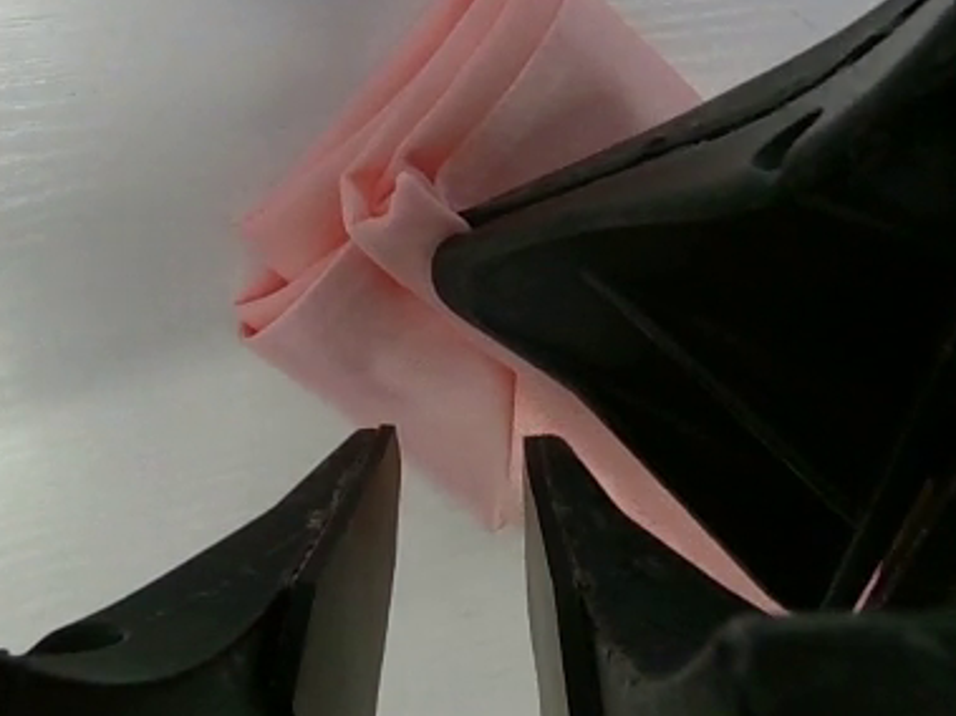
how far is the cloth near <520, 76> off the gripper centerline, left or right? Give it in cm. Right: 1.0 cm.
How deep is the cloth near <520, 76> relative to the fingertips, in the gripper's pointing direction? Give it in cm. 5.8 cm.
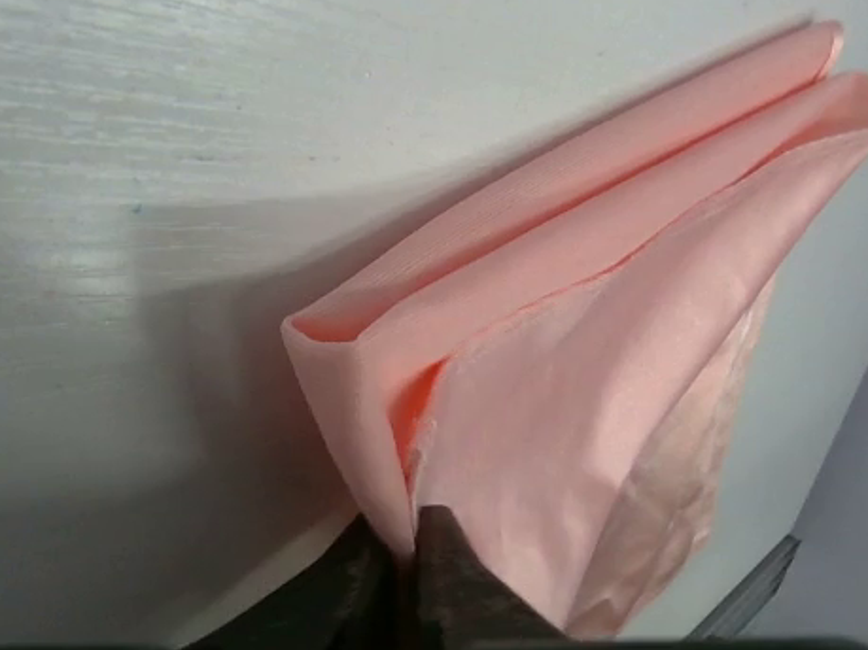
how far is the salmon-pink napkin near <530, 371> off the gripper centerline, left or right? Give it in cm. Right: 2.8 cm.
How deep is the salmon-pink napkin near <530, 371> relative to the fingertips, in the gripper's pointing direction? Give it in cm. 3.8 cm.
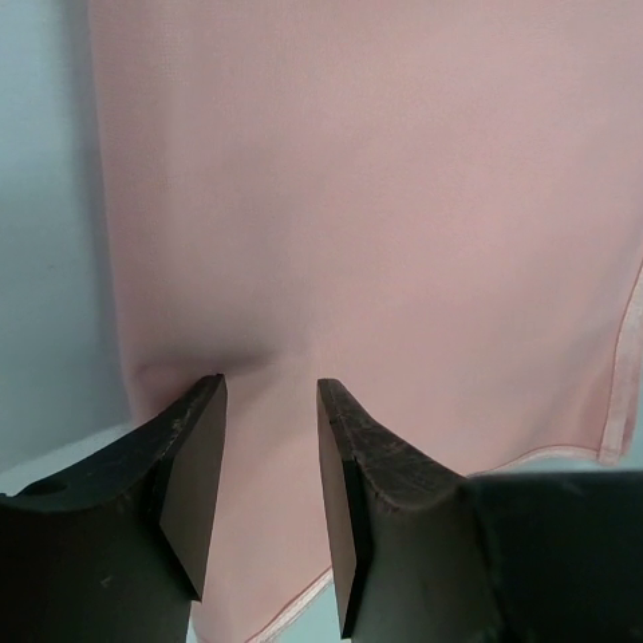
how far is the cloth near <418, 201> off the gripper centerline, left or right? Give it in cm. Right: 4.5 cm.
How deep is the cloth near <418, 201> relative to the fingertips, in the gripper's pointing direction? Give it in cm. 4.8 cm.
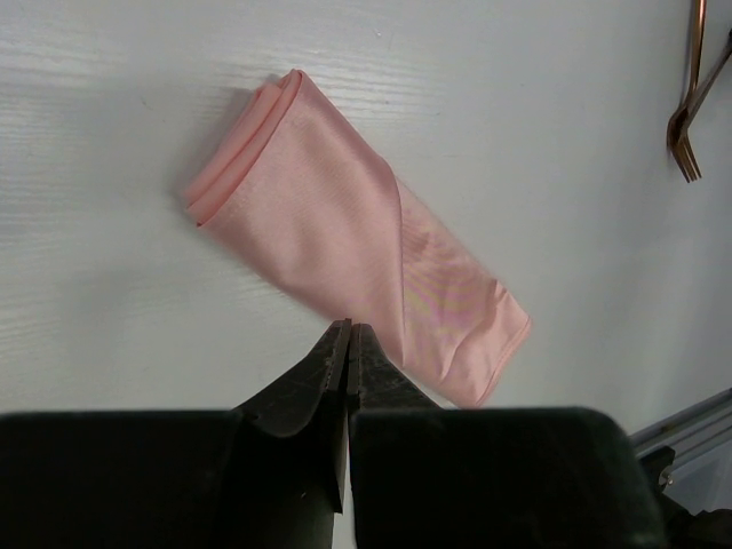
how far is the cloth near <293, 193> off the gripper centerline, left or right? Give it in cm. Left: 3.0 cm.
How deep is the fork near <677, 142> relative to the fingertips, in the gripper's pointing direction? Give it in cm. 25.0 cm.
